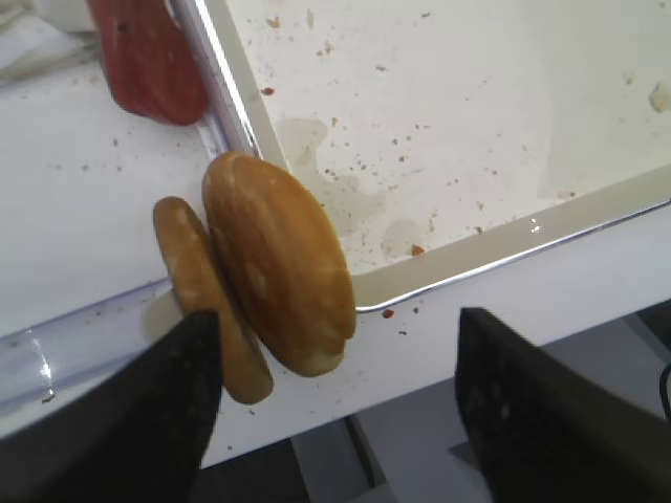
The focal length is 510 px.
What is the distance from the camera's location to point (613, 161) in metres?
0.26

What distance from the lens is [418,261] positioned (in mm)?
250

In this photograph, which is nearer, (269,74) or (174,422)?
(174,422)

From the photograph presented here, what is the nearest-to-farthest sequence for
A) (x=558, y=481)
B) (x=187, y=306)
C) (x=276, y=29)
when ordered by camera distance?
(x=558, y=481)
(x=187, y=306)
(x=276, y=29)

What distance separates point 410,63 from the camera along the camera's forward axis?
0.783 feet

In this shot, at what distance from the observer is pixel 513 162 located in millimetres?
251

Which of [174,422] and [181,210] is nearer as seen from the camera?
[174,422]

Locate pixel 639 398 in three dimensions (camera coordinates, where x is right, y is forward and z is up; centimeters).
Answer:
(28.9, 49.5, -16.4)

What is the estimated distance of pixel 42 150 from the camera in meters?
0.23

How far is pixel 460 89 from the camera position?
24.3cm

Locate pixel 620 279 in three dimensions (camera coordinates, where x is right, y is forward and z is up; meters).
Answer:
(0.147, 0.269, -0.027)

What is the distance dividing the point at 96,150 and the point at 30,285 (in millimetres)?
71

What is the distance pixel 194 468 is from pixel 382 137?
0.573 feet

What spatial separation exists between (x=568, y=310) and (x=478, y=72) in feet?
0.43

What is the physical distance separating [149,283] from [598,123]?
0.23 m

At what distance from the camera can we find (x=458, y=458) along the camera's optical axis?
471 mm

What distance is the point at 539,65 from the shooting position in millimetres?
244

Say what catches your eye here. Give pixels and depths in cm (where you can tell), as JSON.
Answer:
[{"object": "tray", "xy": [503, 246], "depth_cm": 24.2}, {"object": "red slice", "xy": [148, 51], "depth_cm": 18.4}, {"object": "clear plastic holder", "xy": [73, 335]}]
